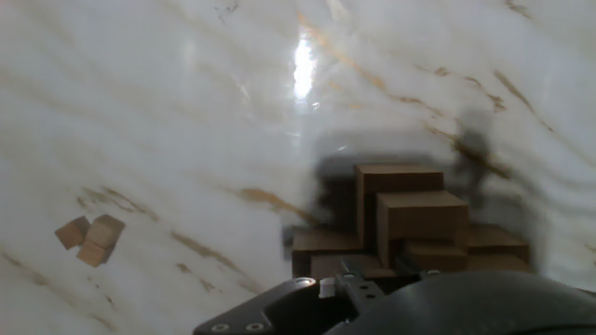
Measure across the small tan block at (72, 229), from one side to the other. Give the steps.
True size ≈ 2.0 cm
Opposite edges: (68, 222), (81, 242)
Size in the image = √((81 - 68)² + (242 - 222)²) = 24 px
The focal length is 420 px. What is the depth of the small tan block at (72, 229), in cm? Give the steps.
Distance = focal length × true size / size in the image = 420 × 2.0 / 24 = 35.0 cm
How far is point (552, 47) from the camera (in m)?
0.348
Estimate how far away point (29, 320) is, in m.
0.394
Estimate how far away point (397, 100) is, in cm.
35.7
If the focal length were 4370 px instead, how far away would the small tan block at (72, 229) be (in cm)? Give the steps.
Distance = focal length × true size / size in the image = 4370 × 2.0 / 24 = 364.2 cm
